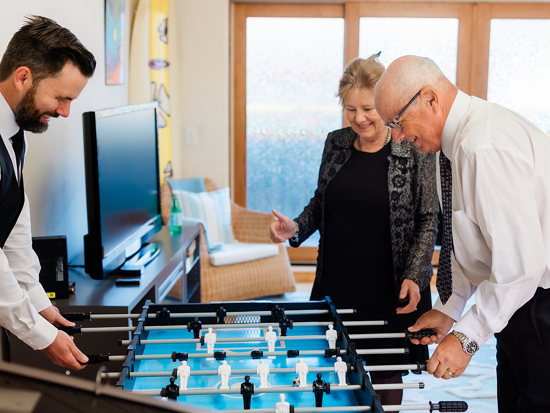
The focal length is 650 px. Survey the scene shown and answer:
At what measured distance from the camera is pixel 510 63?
17.3 ft

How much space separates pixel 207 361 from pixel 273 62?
3.97 meters

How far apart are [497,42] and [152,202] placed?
3243 millimetres

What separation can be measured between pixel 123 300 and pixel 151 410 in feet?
5.36

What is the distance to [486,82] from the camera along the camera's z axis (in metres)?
5.27

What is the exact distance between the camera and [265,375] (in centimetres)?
153

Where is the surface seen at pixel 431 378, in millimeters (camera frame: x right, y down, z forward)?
(818, 894, 3370)

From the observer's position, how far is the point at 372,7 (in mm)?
5191

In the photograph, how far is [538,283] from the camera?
5.01 ft

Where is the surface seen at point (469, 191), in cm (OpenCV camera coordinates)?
(45, -3, 151)

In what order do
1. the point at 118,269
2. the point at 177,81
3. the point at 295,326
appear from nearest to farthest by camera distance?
the point at 295,326, the point at 118,269, the point at 177,81

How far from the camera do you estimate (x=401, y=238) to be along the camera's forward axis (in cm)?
229

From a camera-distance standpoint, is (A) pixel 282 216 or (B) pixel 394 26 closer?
(A) pixel 282 216

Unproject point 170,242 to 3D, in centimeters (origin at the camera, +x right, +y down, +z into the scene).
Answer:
(-59, 20, 364)

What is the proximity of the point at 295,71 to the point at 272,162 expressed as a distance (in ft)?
2.55

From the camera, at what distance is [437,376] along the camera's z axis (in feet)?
4.93

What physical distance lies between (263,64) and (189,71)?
2.01 feet

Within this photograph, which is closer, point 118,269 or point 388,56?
point 118,269

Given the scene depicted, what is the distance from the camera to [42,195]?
2848mm

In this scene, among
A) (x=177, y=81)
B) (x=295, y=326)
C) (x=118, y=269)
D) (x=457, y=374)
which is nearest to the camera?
(x=457, y=374)

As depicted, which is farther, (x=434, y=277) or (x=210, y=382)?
(x=434, y=277)

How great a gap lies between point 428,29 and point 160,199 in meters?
2.73

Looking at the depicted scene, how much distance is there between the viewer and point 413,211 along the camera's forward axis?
2.31m
